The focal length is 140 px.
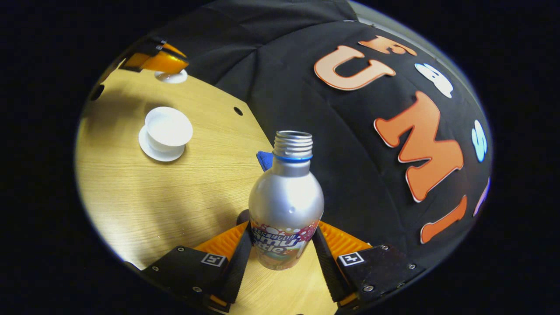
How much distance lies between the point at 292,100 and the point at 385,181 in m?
0.439

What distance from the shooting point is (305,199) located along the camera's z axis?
89 mm

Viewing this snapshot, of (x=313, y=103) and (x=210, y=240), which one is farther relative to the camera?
(x=313, y=103)

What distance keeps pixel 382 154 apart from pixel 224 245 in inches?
16.59

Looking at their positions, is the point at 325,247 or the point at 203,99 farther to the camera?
the point at 203,99

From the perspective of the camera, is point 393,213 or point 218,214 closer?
point 218,214

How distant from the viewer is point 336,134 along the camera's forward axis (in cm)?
39.6

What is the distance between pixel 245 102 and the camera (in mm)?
554

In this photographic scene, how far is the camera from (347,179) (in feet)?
1.278

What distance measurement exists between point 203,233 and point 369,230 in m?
0.477

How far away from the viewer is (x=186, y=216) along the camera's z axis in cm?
15.1

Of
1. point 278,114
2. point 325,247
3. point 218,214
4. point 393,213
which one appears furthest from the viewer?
point 278,114

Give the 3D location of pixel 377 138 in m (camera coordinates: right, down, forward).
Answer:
(0.275, -0.072, 0.327)

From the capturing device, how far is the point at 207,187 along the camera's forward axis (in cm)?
21.5

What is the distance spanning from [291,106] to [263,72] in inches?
8.56

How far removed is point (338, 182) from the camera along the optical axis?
406 millimetres

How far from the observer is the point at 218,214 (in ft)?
0.639

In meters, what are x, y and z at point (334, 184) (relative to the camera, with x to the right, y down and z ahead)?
(0.167, 0.084, 0.413)

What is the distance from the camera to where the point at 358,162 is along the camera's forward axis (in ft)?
1.205

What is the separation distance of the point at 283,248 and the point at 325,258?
1.51 inches

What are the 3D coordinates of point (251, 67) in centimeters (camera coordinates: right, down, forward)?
(-12.9, -45.8, 46.8)

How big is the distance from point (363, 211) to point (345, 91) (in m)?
0.436

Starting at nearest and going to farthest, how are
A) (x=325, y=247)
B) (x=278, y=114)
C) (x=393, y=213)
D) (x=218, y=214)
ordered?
(x=325, y=247) < (x=218, y=214) < (x=393, y=213) < (x=278, y=114)
